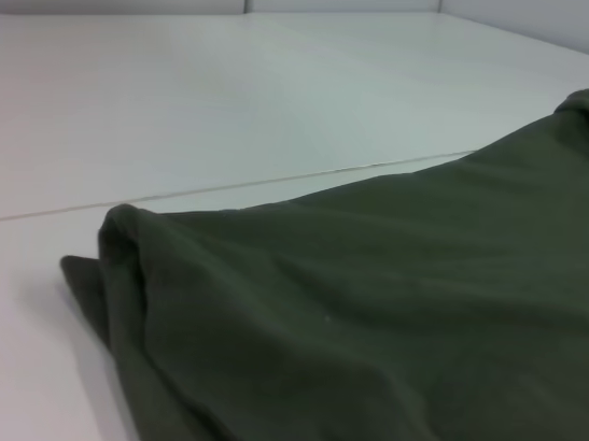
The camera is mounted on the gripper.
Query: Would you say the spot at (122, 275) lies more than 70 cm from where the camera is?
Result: Nope.
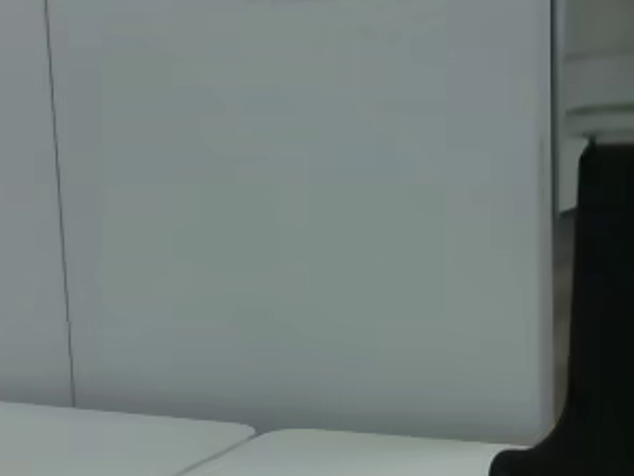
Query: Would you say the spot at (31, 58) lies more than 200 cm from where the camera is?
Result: Nope.
